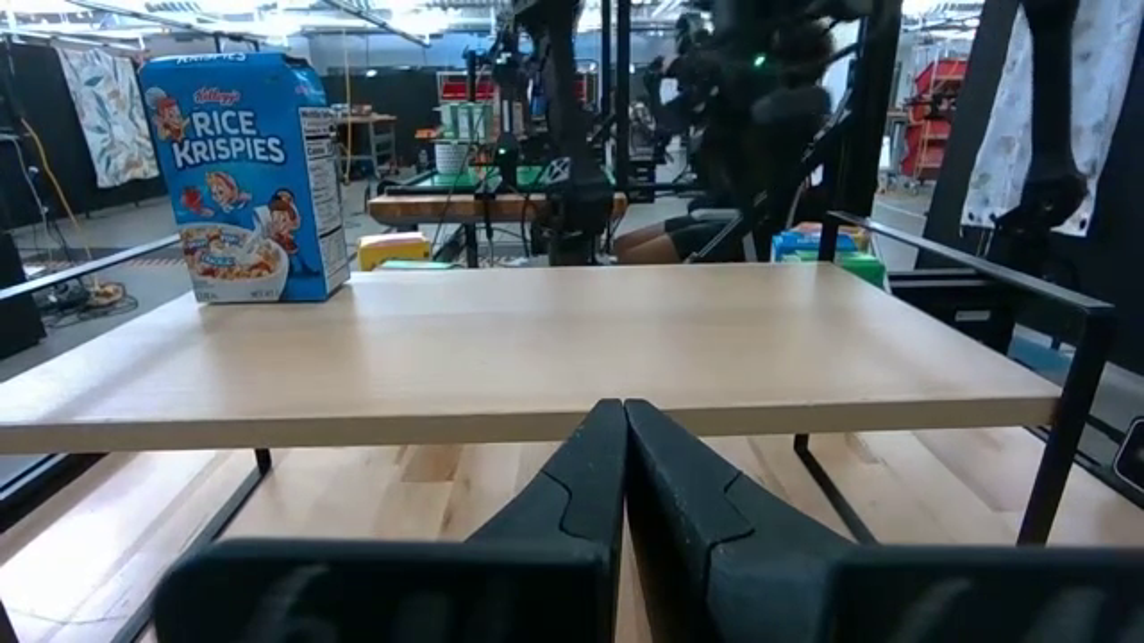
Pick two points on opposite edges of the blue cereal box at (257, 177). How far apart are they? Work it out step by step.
Real size: about 8.3 cm
Endpoints: (168, 187), (335, 169)
Size in the image = sqrt((335 - 168)^2 + (187 - 169)^2) = 168 px
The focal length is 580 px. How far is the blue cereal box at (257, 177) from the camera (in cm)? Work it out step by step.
Depth = focal length * real size / size in the image = 580 * 8.3 / 168 = 28.7 cm
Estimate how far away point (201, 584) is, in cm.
3.4
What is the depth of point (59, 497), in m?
0.385
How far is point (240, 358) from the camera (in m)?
0.245
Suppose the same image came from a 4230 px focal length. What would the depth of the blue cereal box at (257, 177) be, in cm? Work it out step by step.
Depth = focal length * real size / size in the image = 4230 * 8.3 / 168 = 209.0 cm
